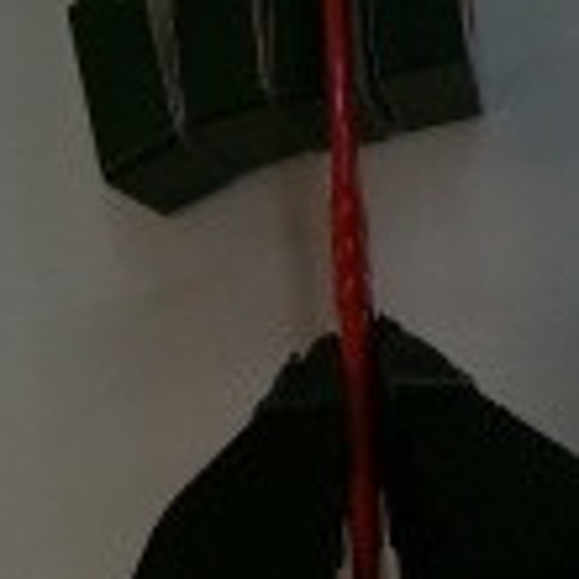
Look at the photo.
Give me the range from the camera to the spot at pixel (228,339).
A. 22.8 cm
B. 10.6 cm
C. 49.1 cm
A
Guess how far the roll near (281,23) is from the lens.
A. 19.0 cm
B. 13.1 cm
A
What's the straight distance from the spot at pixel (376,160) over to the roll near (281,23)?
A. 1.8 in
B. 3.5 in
A
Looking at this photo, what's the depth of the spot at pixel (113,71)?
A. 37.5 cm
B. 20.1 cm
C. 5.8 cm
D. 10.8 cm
B
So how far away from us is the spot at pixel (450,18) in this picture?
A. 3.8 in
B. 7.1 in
B
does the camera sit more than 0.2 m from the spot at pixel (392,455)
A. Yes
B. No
B
